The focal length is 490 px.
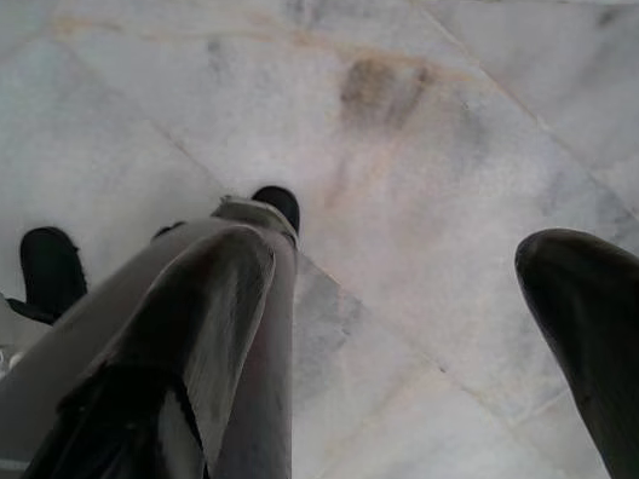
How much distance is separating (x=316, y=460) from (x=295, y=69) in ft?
1.72

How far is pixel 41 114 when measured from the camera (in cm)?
60.5

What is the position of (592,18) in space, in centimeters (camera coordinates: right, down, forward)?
(33.5, -27.1, 60.2)

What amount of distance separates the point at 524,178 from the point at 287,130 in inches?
12.17

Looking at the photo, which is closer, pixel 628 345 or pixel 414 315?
pixel 628 345

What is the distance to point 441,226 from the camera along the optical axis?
63.5cm

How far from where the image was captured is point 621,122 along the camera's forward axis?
2.037ft

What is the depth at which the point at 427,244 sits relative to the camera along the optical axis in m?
0.64

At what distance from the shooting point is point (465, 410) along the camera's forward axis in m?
0.68

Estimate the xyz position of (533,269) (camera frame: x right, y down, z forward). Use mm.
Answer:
(42, 6, 95)

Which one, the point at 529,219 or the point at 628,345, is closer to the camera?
the point at 628,345

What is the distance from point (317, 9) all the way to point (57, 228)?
0.42 m

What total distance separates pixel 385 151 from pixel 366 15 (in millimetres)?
165

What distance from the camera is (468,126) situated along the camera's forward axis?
618 millimetres

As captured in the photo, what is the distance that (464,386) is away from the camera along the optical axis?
669mm

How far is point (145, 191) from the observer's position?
0.62m

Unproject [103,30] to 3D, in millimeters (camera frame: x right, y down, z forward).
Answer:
(-259, -250, 593)

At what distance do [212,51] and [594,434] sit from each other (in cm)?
60.7

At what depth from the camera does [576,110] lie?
2.026 ft

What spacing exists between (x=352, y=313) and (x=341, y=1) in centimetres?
38.9
